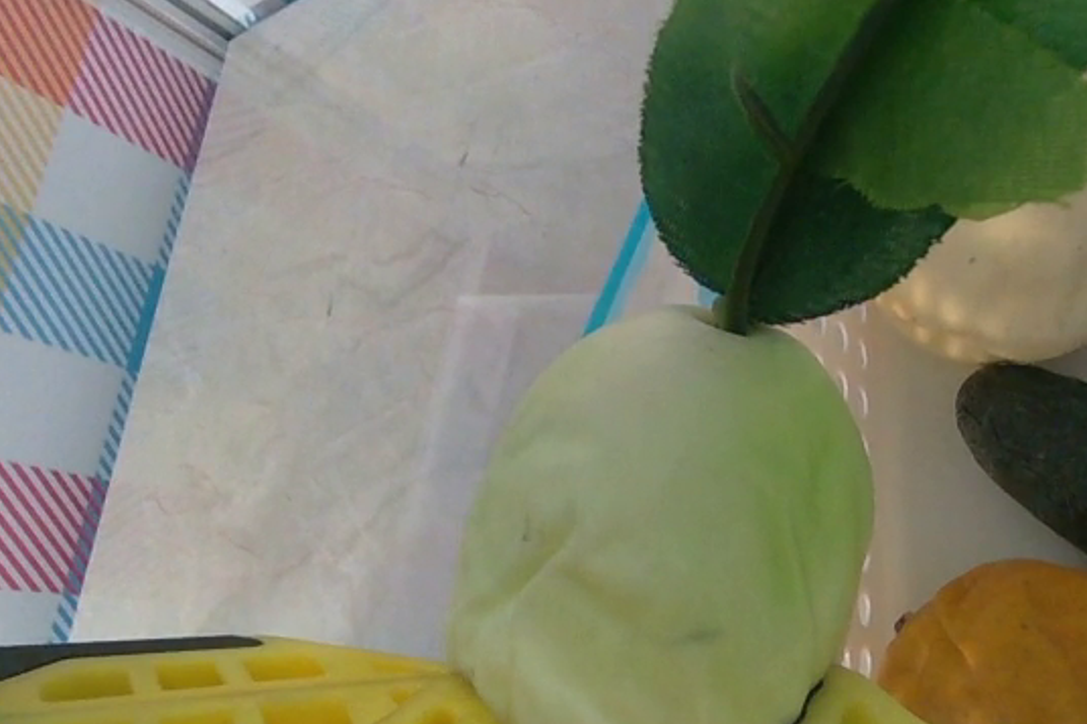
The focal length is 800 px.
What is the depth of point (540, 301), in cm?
35.0
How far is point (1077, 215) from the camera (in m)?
0.170
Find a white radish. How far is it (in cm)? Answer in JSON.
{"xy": [658, 593], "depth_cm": 7.2}
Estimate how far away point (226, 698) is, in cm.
10.3
